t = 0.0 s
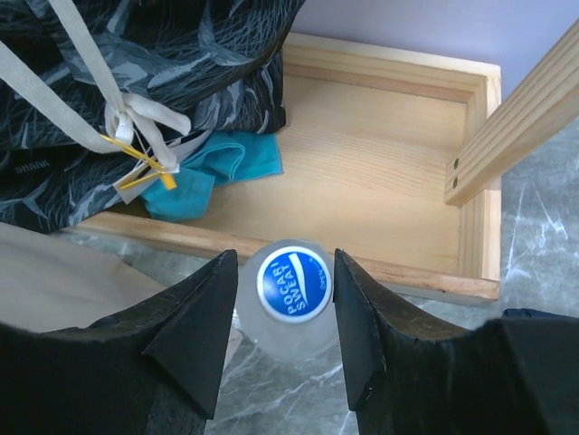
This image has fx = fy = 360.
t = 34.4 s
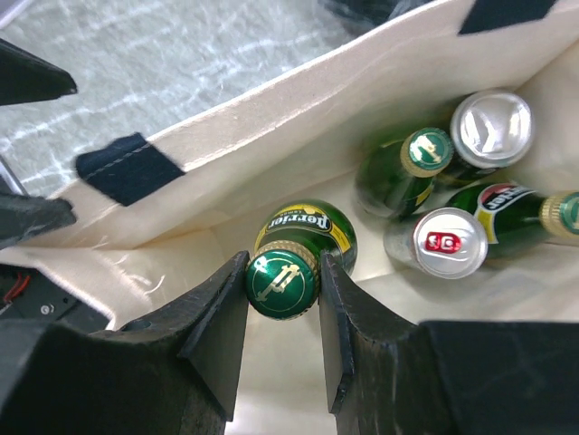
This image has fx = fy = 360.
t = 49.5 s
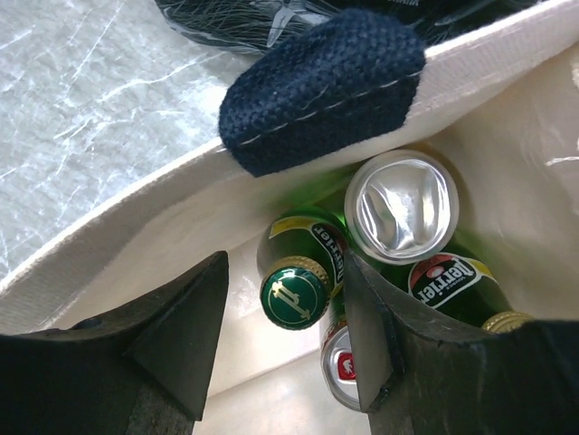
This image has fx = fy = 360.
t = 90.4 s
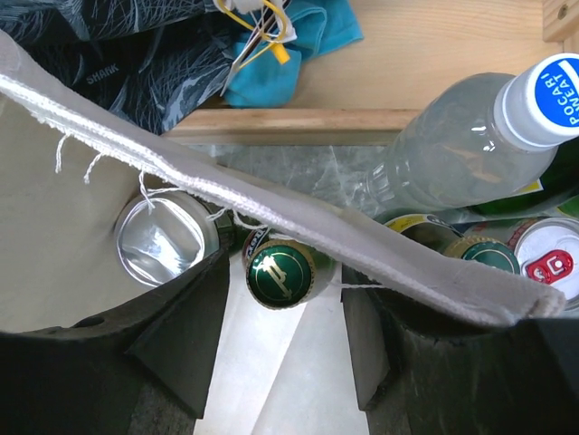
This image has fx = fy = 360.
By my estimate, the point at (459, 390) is 1.8 in from the camera.
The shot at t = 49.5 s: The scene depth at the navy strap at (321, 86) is 2.3 in.
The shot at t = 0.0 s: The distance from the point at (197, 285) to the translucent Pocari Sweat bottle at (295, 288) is 1.6 in.
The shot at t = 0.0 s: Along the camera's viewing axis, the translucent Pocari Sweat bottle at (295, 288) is 5.2 in out.
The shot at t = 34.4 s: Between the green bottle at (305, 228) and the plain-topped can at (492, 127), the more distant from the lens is the plain-topped can.
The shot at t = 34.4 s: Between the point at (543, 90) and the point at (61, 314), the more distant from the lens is the point at (61, 314).
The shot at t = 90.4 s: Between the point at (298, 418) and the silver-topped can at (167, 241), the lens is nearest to the silver-topped can at (167, 241).
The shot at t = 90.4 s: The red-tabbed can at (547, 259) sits 7.5 in from the camera.
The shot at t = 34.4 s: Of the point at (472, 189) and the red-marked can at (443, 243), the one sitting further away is the point at (472, 189).
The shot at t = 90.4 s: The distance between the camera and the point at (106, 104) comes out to 10.8 in.
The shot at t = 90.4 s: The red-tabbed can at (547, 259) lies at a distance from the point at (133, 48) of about 12.6 in.
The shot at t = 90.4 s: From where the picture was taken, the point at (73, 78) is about 9.9 in away.
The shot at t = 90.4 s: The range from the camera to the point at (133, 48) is 11.0 in.
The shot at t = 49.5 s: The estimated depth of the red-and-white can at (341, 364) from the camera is 7.5 in.
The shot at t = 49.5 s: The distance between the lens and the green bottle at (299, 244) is 7.3 in.
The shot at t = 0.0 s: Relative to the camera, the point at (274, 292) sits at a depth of 5.2 in.
